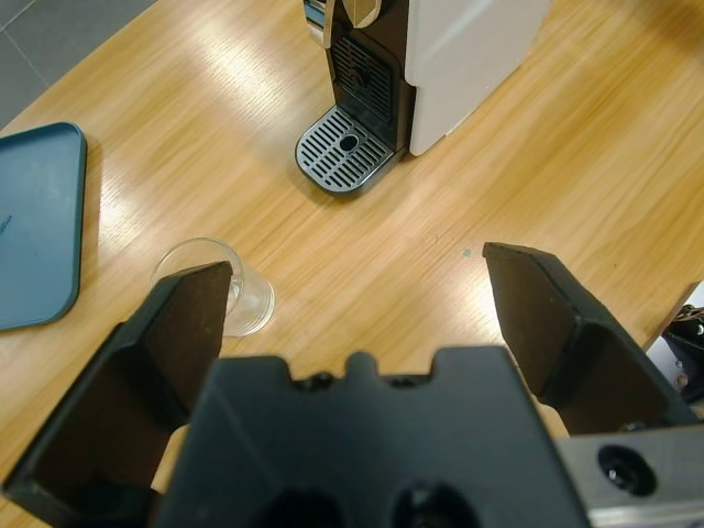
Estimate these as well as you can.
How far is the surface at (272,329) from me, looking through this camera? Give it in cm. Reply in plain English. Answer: Its depth is about 31.4 centimetres.
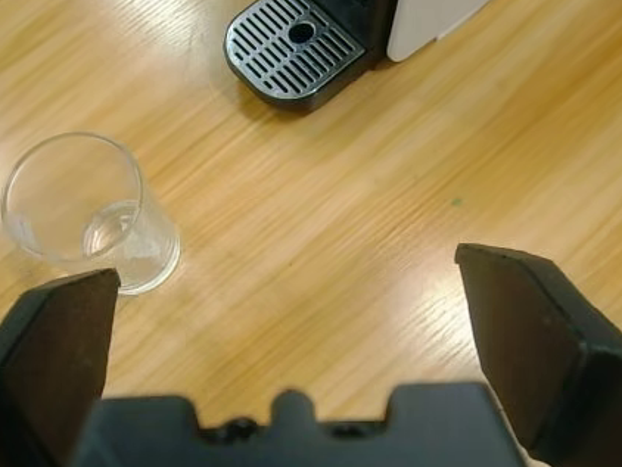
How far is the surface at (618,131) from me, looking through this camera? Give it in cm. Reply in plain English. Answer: Its depth is about 33.5 centimetres.
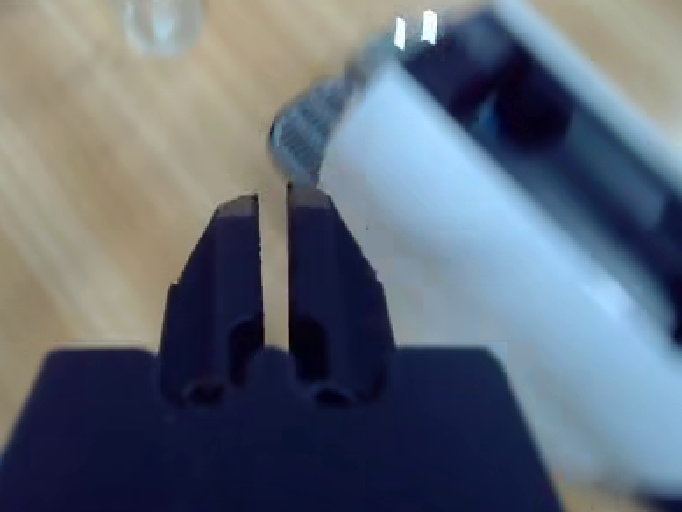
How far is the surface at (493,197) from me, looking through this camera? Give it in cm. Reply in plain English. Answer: Its depth is about 19.5 centimetres.
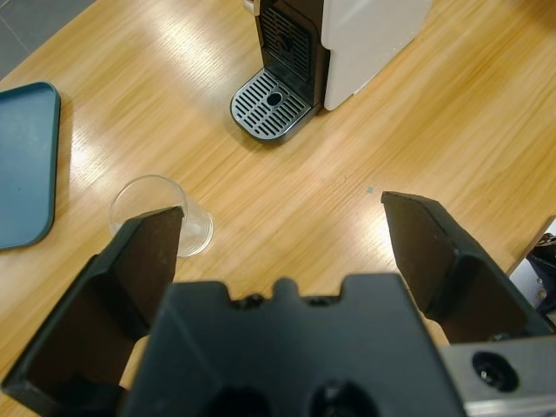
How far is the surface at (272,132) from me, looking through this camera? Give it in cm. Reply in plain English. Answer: Its depth is about 30.5 centimetres.
